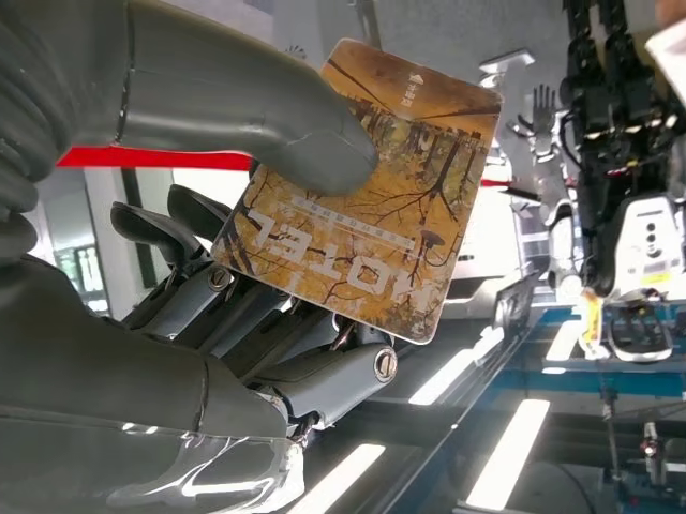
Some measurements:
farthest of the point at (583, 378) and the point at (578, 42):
The point at (583, 378).
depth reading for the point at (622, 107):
175 cm.
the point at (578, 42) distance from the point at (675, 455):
172 cm.
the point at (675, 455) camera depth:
182 cm.
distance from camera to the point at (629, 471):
200 cm.
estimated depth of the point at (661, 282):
169 cm.
